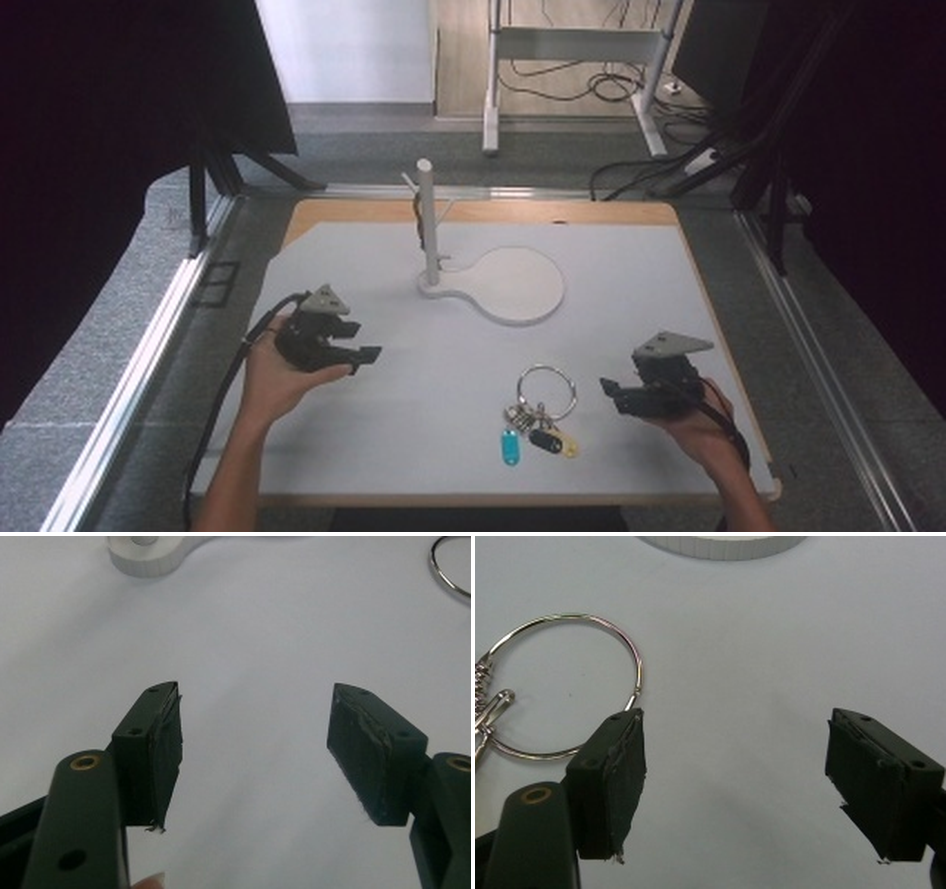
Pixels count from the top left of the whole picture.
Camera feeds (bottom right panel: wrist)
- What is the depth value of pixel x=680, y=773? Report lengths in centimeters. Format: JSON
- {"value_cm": 15.4}
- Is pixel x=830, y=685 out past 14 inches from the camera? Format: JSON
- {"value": false}
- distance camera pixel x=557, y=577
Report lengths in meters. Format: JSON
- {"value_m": 0.203}
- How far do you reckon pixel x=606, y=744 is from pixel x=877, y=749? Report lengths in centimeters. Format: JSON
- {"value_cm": 6.3}
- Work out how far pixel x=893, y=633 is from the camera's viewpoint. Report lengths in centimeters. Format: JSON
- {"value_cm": 20.5}
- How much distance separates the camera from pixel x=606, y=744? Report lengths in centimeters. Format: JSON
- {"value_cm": 7.6}
